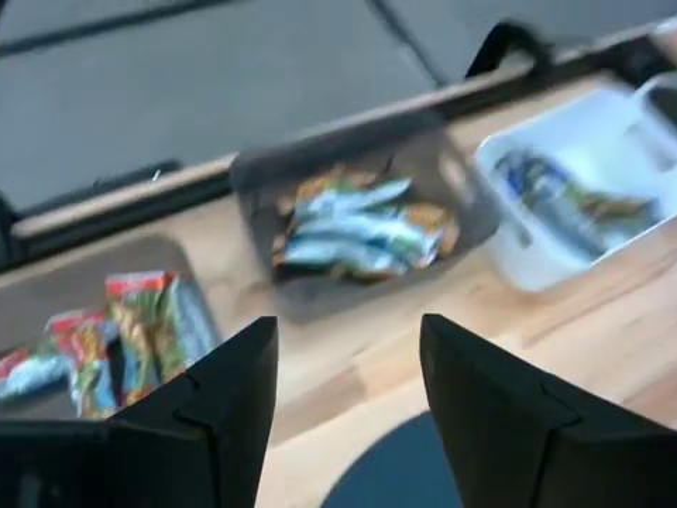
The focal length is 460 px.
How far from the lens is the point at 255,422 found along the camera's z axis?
81mm

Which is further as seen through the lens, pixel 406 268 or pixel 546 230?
pixel 546 230

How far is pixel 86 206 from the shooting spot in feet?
1.313

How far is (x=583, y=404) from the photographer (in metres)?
0.066

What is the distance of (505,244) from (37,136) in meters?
1.538

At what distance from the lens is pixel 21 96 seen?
4.795ft

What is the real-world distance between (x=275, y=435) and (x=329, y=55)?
63.44 inches

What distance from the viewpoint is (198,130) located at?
1.489m

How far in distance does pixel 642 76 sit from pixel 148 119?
4.500ft

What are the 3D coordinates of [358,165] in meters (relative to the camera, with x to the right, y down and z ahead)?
(0.019, -0.088, 0.458)

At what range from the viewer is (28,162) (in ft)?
4.461

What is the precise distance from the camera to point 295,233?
41.8 cm

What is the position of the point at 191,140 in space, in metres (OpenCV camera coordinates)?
(-0.484, -0.371, 1.469)

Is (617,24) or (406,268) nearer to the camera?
(406,268)

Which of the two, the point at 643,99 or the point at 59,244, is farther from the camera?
the point at 643,99

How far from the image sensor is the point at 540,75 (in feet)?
1.786

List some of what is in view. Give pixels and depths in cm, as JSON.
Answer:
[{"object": "Granola Bars", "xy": [342, 232], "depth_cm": 40.9}]

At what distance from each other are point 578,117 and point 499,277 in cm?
17.9
